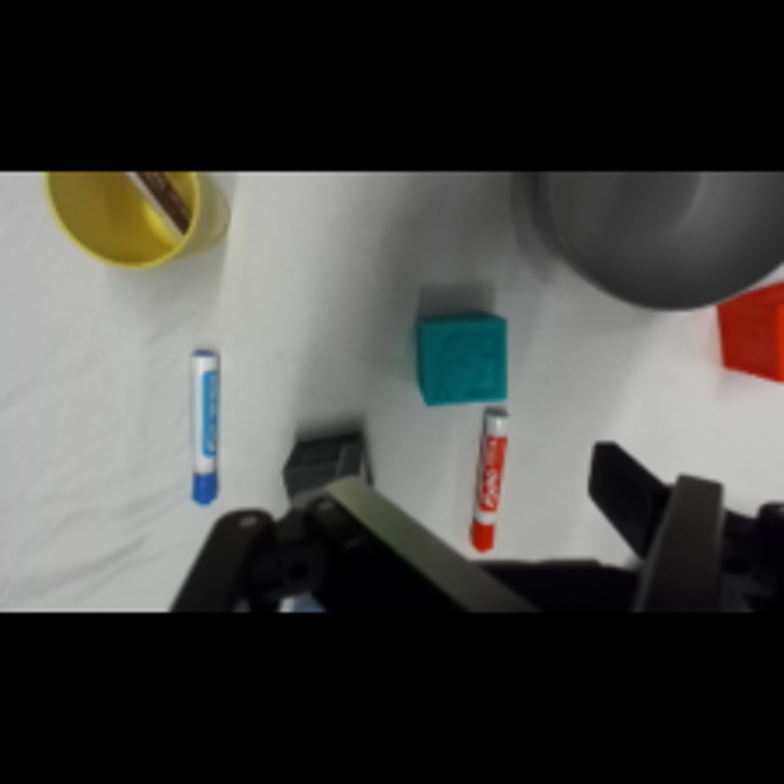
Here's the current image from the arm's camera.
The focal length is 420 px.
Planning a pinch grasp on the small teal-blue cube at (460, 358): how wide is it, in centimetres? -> 5.9cm.
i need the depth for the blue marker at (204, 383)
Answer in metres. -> 0.318m.
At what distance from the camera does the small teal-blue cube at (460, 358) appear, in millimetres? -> 284mm.
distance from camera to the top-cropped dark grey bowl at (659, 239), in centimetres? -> 31.1cm.
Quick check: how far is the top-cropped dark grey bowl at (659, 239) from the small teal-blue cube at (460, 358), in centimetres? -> 17.8cm.
